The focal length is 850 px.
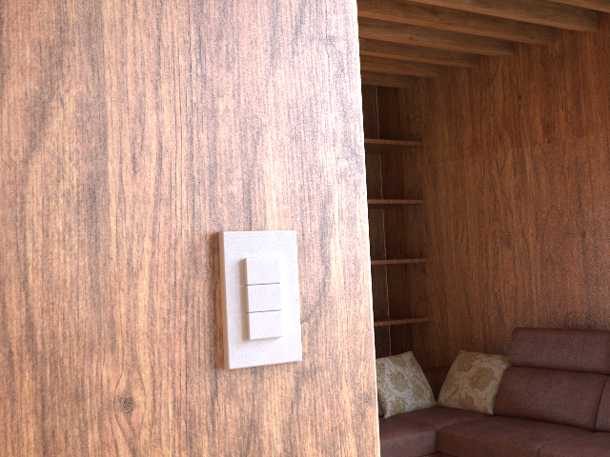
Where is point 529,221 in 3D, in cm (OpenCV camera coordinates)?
(126, -4, 479)

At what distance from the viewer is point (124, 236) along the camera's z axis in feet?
2.36

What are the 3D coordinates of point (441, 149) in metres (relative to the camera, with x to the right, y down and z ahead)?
(0.86, -0.50, 5.35)

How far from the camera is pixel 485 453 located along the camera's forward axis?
401 cm

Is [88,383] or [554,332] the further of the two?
[554,332]

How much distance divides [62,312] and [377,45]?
415 centimetres

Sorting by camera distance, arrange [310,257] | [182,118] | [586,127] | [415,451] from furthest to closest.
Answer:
[586,127], [415,451], [310,257], [182,118]

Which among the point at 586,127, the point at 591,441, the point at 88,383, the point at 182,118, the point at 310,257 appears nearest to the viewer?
the point at 88,383

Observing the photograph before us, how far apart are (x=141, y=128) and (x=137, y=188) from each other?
5cm

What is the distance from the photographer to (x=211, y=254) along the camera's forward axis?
77 cm

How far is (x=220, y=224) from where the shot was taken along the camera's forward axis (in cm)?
77

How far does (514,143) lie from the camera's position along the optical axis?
16.0 feet

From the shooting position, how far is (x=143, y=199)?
0.73 metres

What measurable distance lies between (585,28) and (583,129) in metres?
0.52

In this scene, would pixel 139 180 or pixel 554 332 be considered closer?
pixel 139 180

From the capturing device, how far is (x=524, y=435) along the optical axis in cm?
393

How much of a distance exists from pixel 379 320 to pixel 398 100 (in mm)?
1485

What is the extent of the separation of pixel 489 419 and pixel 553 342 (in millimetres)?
516

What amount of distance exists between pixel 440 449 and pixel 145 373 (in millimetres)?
3761

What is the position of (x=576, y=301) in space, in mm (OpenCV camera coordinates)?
(1444, 388, 4537)

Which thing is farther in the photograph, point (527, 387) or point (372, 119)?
point (372, 119)

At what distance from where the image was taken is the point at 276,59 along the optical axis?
2.69 feet

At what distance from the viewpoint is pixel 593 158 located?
14.6ft
